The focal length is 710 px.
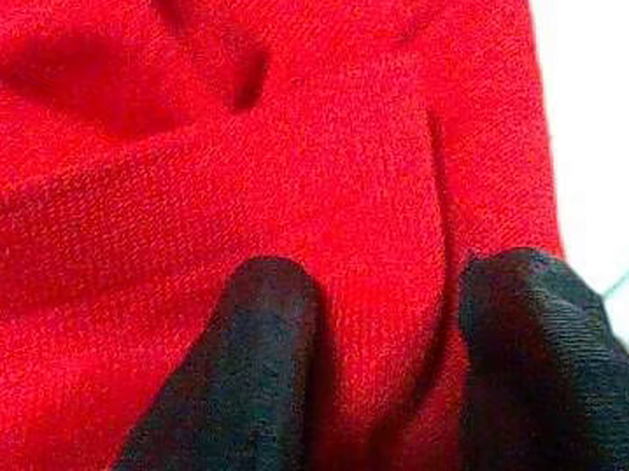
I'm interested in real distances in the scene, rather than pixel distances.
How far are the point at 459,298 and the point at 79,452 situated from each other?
2.07 inches

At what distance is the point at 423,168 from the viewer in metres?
0.104

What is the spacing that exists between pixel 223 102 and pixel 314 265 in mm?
34

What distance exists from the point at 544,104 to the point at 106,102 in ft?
0.232

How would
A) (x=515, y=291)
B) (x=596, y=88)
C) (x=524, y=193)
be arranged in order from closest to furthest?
(x=515, y=291) → (x=524, y=193) → (x=596, y=88)

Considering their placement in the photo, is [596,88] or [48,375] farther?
[596,88]

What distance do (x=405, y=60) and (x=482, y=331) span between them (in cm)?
4.6

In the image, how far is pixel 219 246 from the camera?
0.337ft

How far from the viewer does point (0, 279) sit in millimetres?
96

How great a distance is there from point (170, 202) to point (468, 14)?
0.061 meters

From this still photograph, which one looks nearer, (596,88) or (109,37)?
(109,37)

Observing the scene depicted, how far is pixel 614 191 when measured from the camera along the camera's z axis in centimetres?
14.0

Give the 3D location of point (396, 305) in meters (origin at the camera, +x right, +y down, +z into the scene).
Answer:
(0.011, 0.009, 0.097)

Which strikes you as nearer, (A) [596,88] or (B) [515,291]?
(B) [515,291]

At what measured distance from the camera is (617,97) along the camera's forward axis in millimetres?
152

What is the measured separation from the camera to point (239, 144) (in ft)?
0.335

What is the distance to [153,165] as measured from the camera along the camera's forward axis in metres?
0.098

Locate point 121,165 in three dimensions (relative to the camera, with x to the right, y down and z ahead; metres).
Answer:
(-0.026, -0.010, 0.097)

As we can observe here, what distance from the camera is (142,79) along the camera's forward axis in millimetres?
111

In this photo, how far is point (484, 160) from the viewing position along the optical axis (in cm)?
11.0

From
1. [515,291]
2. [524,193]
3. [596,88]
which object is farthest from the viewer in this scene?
[596,88]

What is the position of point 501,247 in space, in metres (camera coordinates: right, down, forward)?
(0.027, 0.002, 0.104)

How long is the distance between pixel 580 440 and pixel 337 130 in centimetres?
5.7
